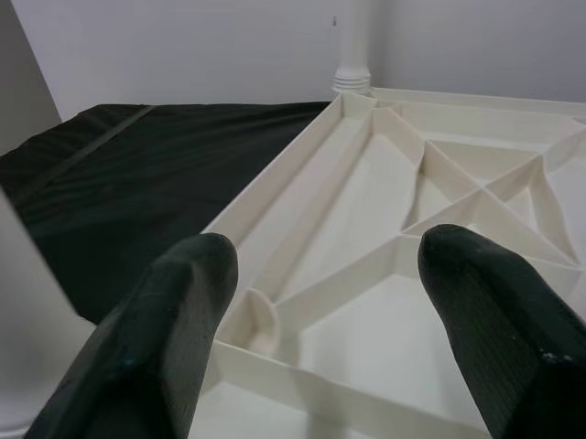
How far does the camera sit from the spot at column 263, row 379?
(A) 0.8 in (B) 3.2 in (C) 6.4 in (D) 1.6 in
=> (C) 6.4 in
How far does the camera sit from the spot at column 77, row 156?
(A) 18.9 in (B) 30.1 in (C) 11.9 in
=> (A) 18.9 in
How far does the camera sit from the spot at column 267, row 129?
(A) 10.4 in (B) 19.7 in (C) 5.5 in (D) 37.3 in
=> (B) 19.7 in
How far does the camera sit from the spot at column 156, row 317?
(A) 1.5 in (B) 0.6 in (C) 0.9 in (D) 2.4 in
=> (D) 2.4 in
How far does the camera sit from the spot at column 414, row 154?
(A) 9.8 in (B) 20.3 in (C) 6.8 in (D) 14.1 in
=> (D) 14.1 in
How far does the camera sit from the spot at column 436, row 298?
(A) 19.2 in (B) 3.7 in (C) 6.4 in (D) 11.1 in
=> (B) 3.7 in
